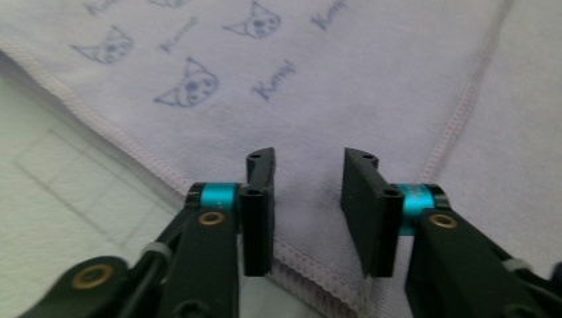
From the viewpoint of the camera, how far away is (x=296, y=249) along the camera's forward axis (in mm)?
93

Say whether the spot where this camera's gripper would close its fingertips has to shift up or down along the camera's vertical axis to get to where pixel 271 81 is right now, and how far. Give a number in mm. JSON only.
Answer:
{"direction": "up", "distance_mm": 47}

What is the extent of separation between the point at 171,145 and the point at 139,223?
0.034 m

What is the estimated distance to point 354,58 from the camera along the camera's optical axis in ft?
0.539

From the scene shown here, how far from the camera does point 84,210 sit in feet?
0.388

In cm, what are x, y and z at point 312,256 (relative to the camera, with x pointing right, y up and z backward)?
(1.0, -3.1, -9.3)

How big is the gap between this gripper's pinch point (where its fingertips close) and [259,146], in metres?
0.023

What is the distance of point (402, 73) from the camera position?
0.161 metres

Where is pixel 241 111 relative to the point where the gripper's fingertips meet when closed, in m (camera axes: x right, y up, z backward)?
(-0.027, 0.029, -0.016)

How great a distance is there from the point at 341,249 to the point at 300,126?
2.20 inches

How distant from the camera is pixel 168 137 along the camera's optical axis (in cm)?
12.0

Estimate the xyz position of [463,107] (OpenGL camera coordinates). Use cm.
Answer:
(9.0, 2.5, -14.2)

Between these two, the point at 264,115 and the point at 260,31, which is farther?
the point at 260,31

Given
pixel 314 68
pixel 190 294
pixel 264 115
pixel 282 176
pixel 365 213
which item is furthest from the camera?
pixel 314 68

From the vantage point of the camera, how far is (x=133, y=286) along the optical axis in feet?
0.183

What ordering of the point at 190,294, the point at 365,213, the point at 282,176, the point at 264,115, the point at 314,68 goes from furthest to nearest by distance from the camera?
the point at 314,68 → the point at 264,115 → the point at 282,176 → the point at 365,213 → the point at 190,294

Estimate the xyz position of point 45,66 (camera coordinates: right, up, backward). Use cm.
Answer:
(-11.6, 4.6, -14.1)

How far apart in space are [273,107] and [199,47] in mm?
63

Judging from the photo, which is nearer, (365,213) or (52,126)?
(365,213)

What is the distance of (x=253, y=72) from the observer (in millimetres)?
149

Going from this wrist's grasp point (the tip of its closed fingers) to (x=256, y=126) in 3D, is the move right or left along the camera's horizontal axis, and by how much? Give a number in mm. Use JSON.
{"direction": "left", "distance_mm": 20}

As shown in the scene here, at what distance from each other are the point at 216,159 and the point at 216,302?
0.072 metres

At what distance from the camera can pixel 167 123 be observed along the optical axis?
0.411 ft

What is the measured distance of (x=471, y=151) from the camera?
12.8cm

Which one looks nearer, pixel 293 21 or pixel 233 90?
pixel 233 90

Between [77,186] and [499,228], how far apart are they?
0.167m
